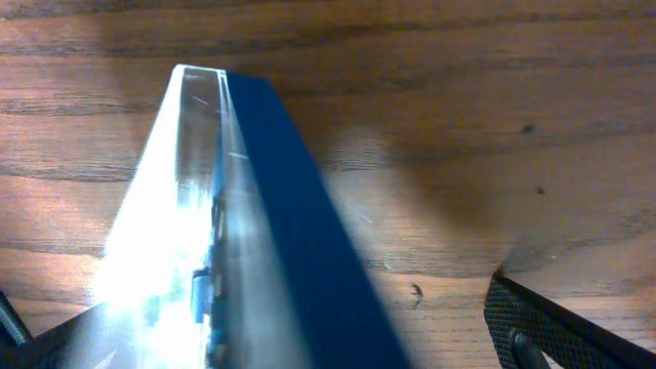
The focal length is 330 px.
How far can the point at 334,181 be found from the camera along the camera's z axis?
80 mm

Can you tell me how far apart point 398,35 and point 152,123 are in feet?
0.183

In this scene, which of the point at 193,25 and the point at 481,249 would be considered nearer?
the point at 193,25

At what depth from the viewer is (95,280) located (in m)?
0.098

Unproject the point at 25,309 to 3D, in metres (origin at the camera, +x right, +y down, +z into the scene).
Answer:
(-0.096, 0.040, 0.105)

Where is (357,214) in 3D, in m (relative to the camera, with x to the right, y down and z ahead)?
(0.008, 0.008, 0.084)

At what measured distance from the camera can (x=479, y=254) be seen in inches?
3.52

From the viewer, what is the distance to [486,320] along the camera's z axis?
9.8 cm

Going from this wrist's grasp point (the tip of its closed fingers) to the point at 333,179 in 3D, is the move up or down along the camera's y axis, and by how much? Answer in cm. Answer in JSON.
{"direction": "up", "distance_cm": 3.6}

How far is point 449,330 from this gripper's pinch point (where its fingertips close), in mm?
42

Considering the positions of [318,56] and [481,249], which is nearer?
[318,56]

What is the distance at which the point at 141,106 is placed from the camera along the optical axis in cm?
7.2

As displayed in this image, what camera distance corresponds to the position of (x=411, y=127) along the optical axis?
73 mm

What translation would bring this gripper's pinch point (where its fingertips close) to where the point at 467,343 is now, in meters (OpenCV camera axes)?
(0.047, 0.018, 0.013)

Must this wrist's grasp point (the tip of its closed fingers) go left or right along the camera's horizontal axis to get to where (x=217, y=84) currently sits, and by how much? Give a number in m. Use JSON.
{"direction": "left", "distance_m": 0.022}

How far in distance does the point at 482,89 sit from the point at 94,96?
0.082 meters

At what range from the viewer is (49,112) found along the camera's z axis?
73 millimetres

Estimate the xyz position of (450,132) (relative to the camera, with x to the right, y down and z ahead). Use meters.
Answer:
(0.028, -0.011, 0.073)

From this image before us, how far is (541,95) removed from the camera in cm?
6.9

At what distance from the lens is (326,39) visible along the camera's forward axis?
65 millimetres

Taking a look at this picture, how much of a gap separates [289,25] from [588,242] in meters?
0.092

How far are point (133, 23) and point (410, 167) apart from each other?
2.55 inches
